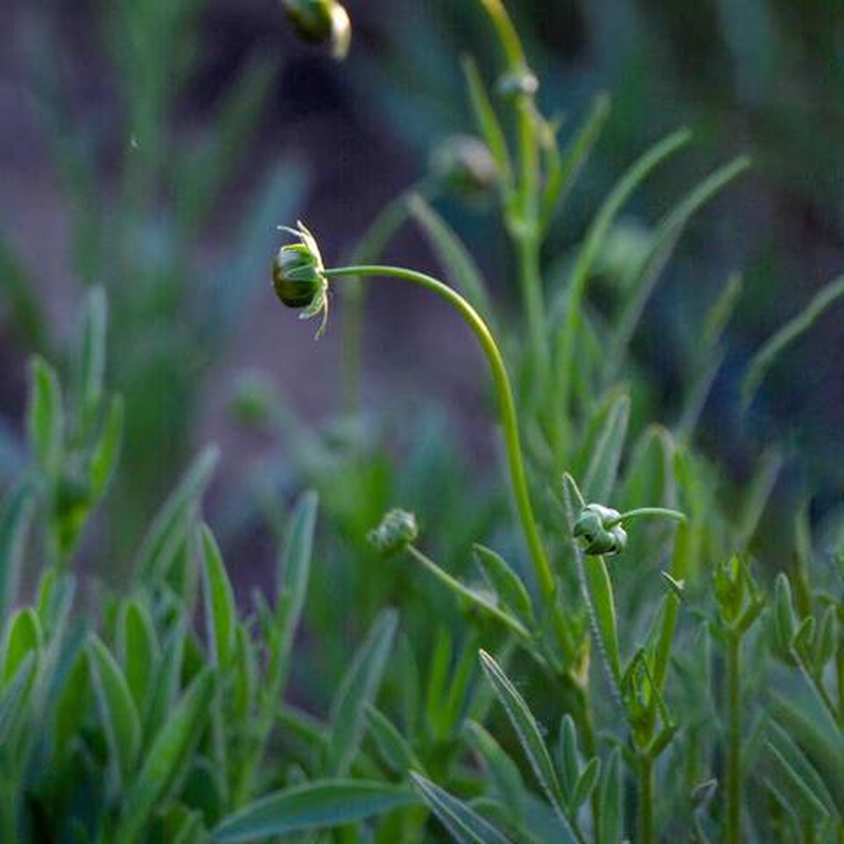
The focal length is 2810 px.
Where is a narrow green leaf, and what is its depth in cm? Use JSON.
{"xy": [595, 250], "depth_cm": 50.2}
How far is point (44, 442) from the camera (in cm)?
52.2
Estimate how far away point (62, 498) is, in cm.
51.3
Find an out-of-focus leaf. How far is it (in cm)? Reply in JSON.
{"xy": [359, 693], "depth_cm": 48.0}
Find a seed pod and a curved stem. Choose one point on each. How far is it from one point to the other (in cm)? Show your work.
Seed pod: at (301, 276), depth: about 40.2 cm
Curved stem: at (502, 400), depth: about 41.6 cm
Offset across the image: about 3.4 cm
Depth offset = 41.6 - 40.2 = 1.4 cm
Straight-line distance = sqrt(offset across the image^2 + depth offset^2) = sqrt(3.4^2 + 1.4^2) = 3.7 cm
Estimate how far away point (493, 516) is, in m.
0.626
